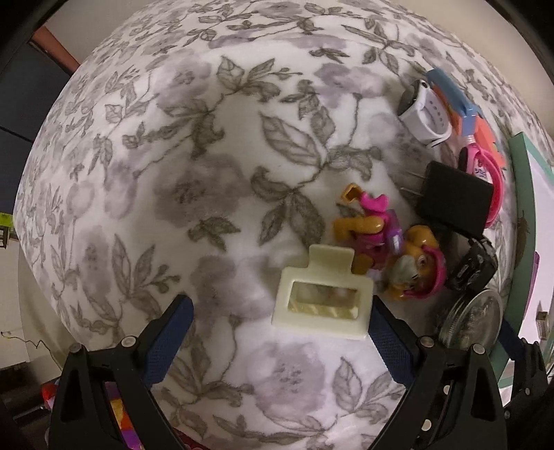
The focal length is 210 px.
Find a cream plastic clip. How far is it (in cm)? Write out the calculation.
Pixel: (320, 297)
Edges: (318, 332), (333, 246)
Apparent size = √((333 − 318)² + (332 − 246)²) = 87 px
True size ≈ 4.5 cm
Distance from the camera = focal length × true size ÷ apparent size = 210 × 4.5 ÷ 87 = 10.9 cm
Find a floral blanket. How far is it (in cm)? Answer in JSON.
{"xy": [200, 150], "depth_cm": 14.5}
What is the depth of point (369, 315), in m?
0.10
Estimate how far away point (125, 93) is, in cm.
15.9
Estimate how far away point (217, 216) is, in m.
0.14
